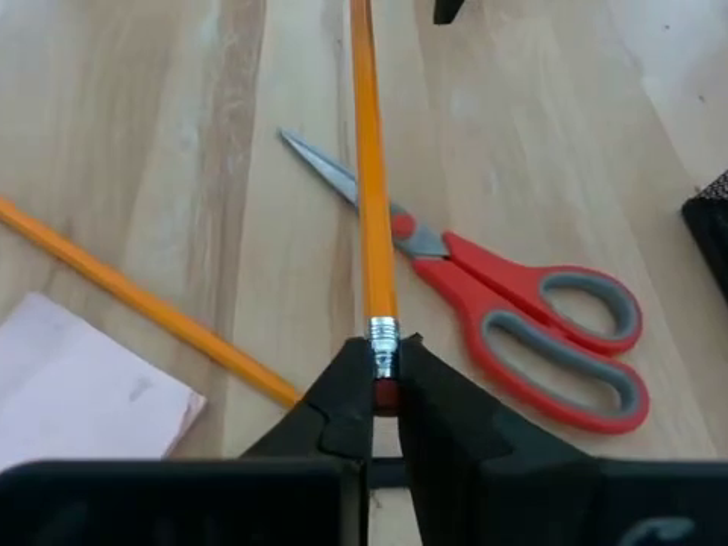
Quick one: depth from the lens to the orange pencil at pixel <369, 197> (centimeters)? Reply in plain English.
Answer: The orange pencil at pixel <369, 197> sits about 12.6 centimeters away.
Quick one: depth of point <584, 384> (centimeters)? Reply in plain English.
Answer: Point <584, 384> sits about 19.8 centimeters away.
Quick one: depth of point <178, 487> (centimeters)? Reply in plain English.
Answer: Point <178, 487> sits about 3.4 centimeters away.
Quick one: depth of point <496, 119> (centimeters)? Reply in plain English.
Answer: Point <496, 119> sits about 27.3 centimeters away.
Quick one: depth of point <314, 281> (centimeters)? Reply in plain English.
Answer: Point <314, 281> sits about 20.2 centimeters away.
